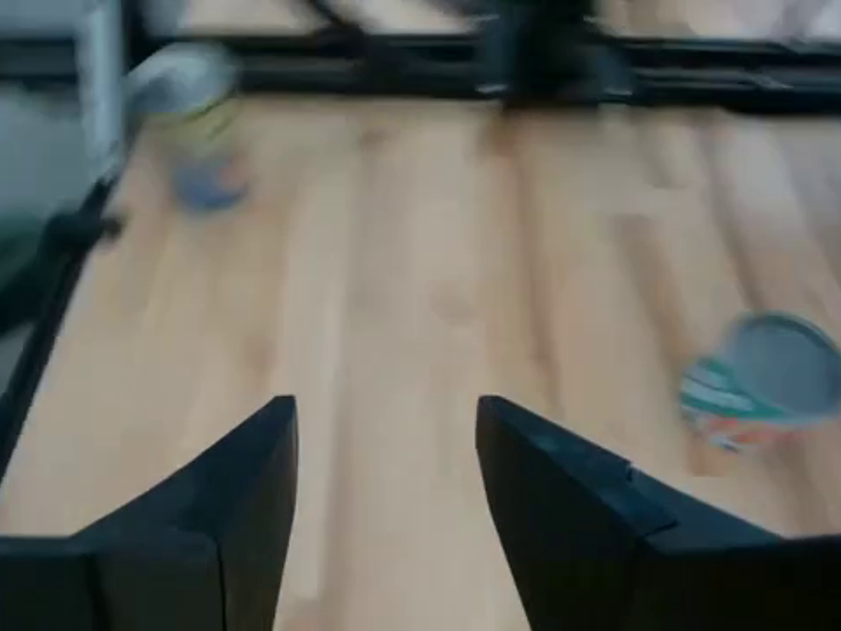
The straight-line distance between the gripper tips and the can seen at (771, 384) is 28.8 cm.
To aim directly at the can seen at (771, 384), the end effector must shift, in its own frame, down.
